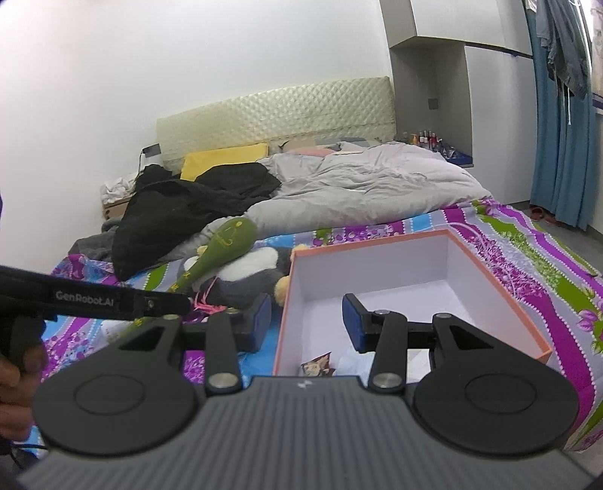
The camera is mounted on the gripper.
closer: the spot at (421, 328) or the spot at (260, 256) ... The spot at (421, 328)
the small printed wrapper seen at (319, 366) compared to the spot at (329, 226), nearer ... The small printed wrapper seen at (319, 366)
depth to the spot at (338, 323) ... 49 cm
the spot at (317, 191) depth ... 89 cm
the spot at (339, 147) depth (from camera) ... 147 cm
